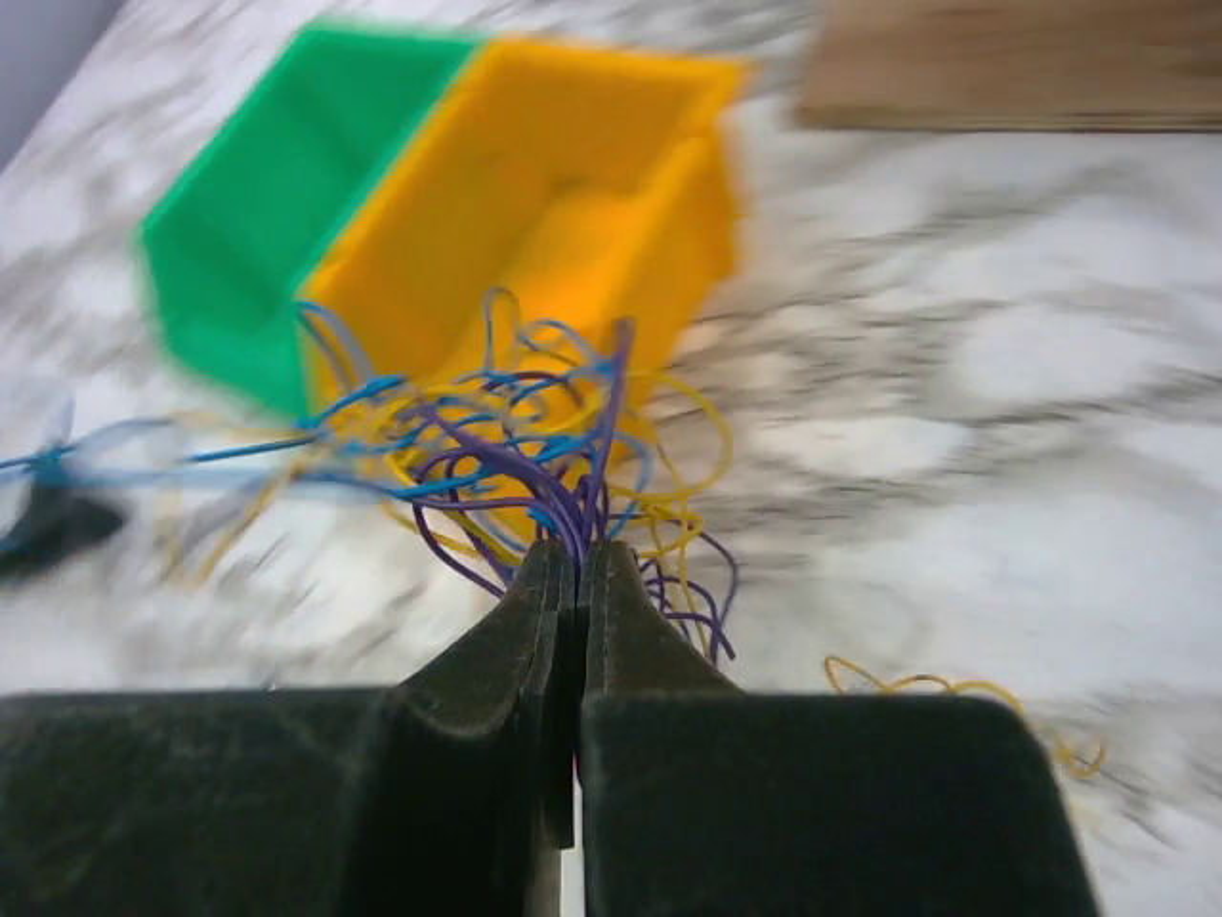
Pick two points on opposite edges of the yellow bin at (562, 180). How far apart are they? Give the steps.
Actual size ~ 14.4 cm
Opposite edges: (365, 202), (735, 224)
Size in the image = sqrt((735 - 365)**2 + (224 - 202)**2) = 371 px
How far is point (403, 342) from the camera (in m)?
0.317
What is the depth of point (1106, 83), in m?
0.300
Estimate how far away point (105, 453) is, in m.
0.390
